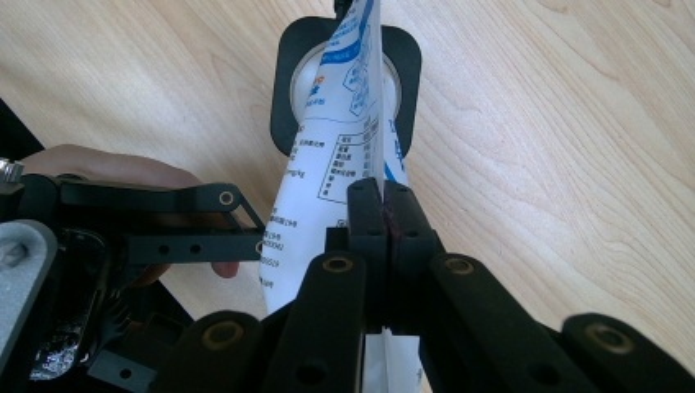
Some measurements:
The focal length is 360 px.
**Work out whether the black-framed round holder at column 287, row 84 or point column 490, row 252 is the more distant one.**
point column 490, row 252

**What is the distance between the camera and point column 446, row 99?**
26.3 cm

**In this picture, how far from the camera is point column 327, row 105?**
13.4 cm

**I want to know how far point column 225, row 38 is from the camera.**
25.7 cm

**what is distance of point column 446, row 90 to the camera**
26.2 cm

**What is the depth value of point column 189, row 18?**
25.6 cm

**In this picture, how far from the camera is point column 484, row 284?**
6.8 cm

